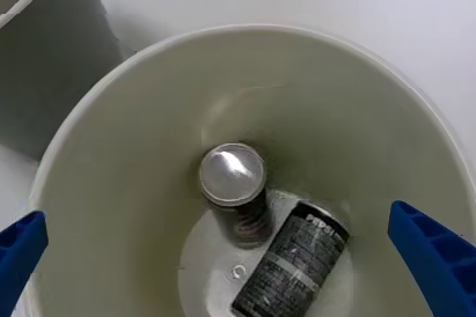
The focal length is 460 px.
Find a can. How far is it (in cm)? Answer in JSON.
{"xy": [294, 268], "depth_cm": 34.2}
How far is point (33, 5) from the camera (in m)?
0.296
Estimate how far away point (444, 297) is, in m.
0.103
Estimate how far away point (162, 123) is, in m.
0.298
